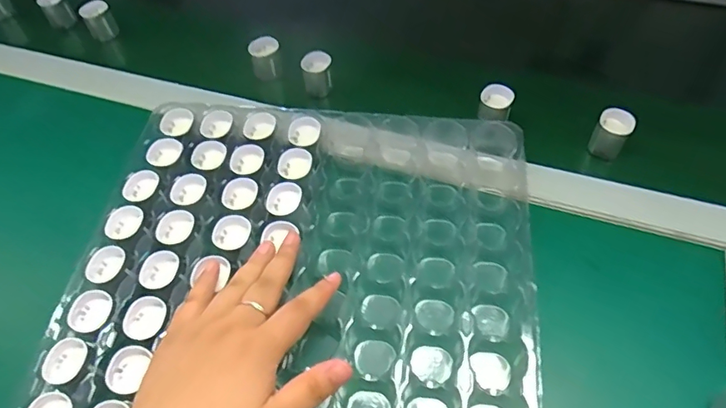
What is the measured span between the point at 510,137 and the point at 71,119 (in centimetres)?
52.5

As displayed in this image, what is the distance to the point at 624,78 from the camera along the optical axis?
1.086m

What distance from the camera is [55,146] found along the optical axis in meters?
0.667

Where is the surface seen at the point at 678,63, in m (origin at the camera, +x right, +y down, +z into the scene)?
(0.638, -0.283, 1.035)

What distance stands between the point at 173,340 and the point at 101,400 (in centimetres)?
6.4

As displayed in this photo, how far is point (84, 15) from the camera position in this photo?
0.570 metres

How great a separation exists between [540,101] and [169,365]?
1.050m

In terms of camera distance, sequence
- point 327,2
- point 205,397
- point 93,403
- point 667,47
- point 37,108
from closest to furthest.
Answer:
point 205,397 → point 93,403 → point 37,108 → point 667,47 → point 327,2

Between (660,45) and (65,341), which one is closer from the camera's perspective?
(65,341)

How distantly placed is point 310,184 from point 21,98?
0.377 metres

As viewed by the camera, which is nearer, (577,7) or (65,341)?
(65,341)

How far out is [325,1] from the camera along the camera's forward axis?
59.52 inches

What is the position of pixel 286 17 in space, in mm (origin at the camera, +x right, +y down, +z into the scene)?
(-228, -556, 1529)

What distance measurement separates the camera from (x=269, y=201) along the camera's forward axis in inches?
16.17

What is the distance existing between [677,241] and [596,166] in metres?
0.804

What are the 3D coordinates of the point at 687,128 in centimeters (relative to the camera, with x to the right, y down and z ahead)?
(67.5, -15.7, 106.6)

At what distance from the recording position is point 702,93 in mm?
1037

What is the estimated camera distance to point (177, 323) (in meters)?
0.332

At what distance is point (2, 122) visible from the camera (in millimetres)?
595

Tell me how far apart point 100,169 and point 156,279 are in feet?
1.453

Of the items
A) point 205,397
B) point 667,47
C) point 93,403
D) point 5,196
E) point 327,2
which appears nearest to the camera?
point 205,397

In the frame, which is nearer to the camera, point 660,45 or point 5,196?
point 5,196

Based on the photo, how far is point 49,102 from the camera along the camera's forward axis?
58.3 cm
